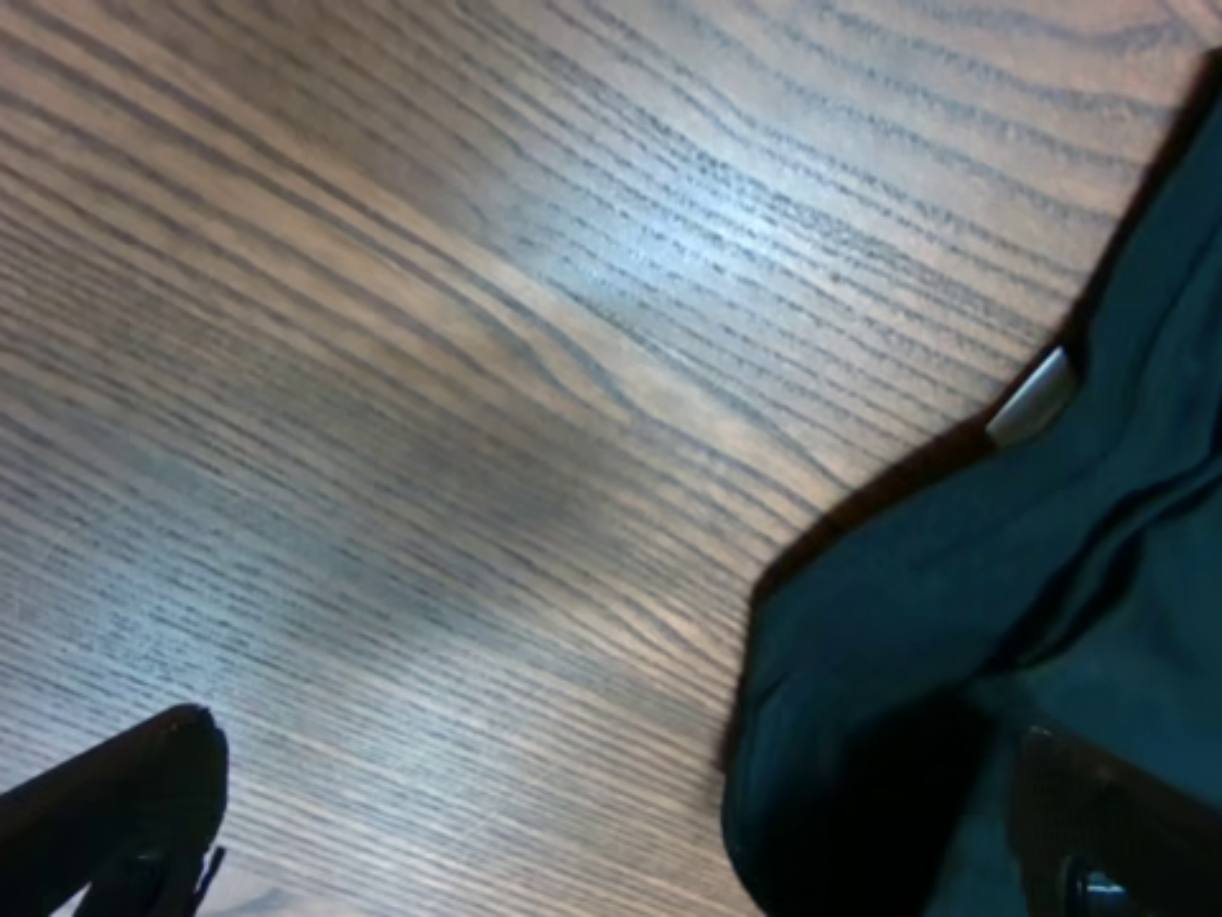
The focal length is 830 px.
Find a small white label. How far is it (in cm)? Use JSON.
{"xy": [1034, 396], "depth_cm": 20.2}
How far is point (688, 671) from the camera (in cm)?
20.8
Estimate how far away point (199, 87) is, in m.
0.15
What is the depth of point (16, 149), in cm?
14.9
